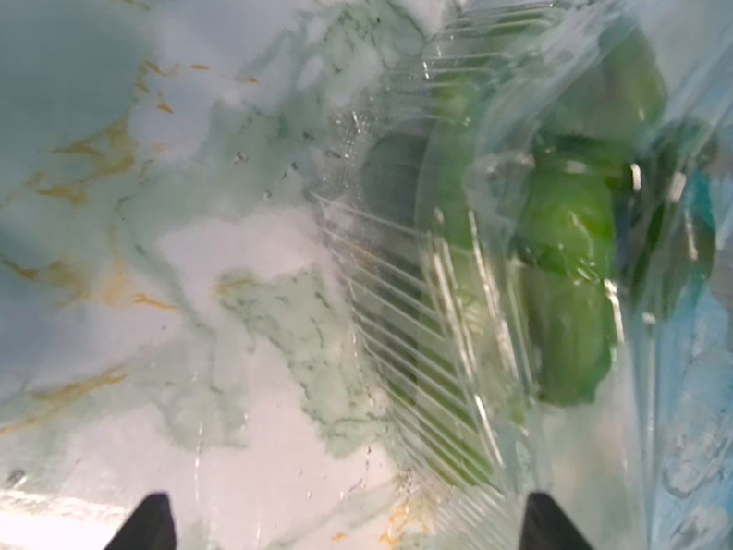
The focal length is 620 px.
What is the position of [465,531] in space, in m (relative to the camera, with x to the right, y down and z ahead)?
(0.033, 0.079, 0.228)

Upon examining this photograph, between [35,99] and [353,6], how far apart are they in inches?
2.85

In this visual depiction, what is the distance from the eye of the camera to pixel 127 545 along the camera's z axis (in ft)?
0.28

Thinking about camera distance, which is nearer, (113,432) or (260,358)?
(113,432)

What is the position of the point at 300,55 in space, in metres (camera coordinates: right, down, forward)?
(-0.014, -0.046, 0.131)

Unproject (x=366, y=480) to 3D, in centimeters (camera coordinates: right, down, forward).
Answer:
(0.0, 5.2, 18.5)

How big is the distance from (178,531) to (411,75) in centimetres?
11.4

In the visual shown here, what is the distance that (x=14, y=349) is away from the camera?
10.8 cm

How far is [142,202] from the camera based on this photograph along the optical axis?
0.380 feet

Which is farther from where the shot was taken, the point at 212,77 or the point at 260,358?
the point at 260,358

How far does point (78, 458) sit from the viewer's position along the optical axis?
0.12 meters

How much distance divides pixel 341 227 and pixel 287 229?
0.02m

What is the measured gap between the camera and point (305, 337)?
155 millimetres

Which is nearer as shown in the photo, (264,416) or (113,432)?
(113,432)

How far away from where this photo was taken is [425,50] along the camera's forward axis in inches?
6.17

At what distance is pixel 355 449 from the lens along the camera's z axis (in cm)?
17.9

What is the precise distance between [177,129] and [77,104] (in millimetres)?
19

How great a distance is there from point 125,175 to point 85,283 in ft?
0.07

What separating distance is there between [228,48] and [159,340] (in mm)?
57

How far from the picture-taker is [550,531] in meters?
0.09

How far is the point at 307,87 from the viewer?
134mm
